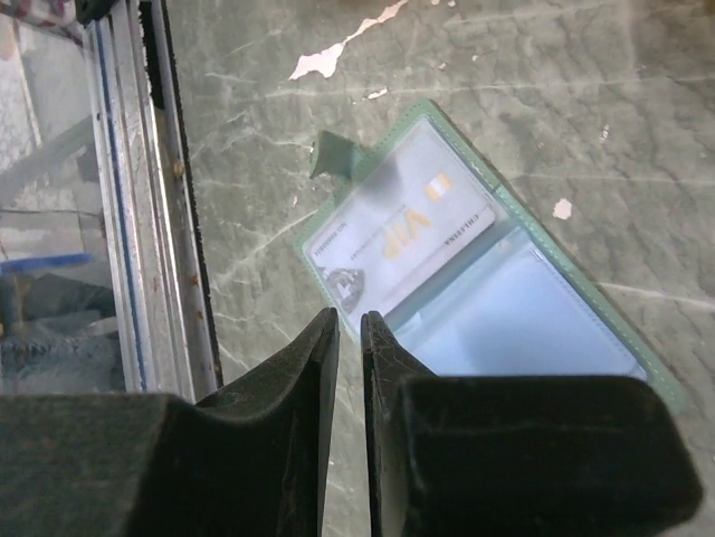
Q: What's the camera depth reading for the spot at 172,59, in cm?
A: Its depth is about 32.1 cm.
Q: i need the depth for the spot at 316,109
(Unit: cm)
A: 23.9 cm from the camera.
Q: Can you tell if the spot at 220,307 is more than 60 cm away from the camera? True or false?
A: false
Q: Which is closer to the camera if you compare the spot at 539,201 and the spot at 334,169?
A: the spot at 539,201
